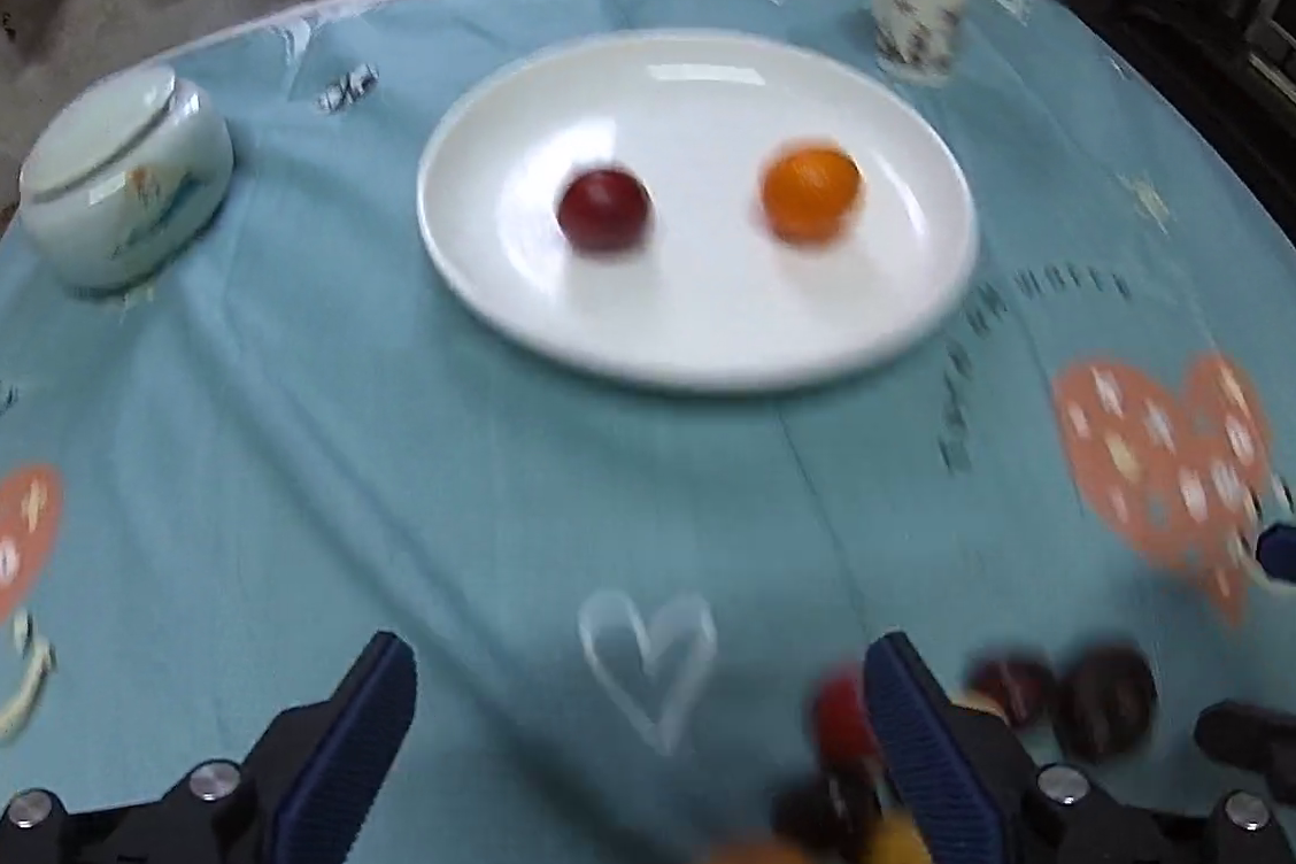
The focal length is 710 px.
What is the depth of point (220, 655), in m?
0.213
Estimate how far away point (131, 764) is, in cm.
18.9
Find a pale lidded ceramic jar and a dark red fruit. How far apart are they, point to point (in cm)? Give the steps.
Pale lidded ceramic jar: pixel (126, 178), depth: about 26.2 cm
Dark red fruit: pixel (603, 209), depth: about 27.3 cm
Offset in the image plane: about 24.1 cm
Depth offset = 27.3 - 26.2 = 1.1 cm
Total distance = sqrt(offset in the image plane^2 + depth offset^2) = sqrt(24.1^2 + 1.1^2) = 24.1 cm
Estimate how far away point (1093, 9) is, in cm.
88.3
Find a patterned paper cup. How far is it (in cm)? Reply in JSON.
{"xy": [919, 12], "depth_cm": 34.4}
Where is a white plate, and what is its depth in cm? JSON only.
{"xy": [695, 333], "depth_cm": 28.0}
